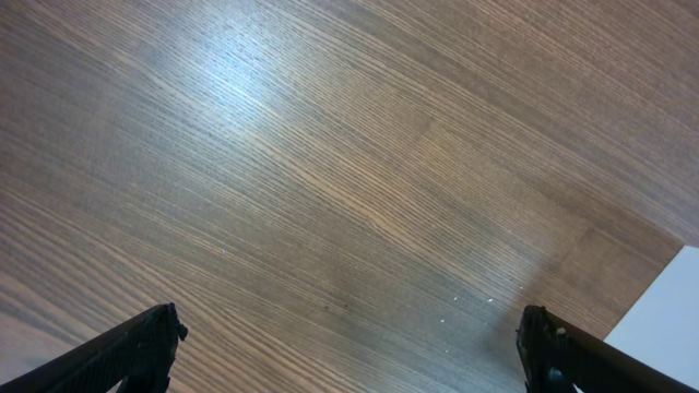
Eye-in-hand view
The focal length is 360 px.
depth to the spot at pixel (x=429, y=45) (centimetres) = 27.6
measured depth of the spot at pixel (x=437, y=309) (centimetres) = 30.1
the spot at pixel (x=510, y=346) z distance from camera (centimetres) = 30.9
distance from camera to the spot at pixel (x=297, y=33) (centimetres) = 27.0
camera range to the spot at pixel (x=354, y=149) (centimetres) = 28.2
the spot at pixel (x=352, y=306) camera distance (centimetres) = 29.7
